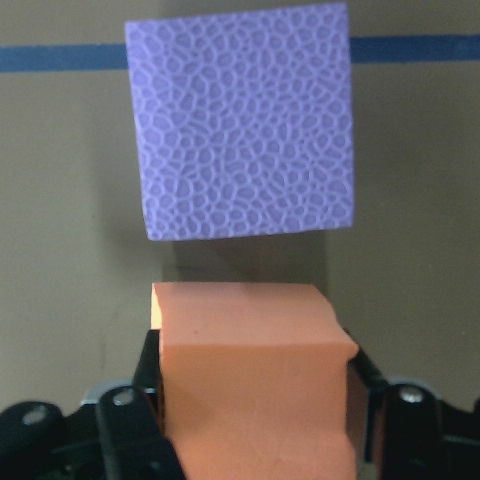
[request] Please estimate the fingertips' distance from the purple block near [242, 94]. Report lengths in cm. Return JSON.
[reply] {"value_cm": 8.5}
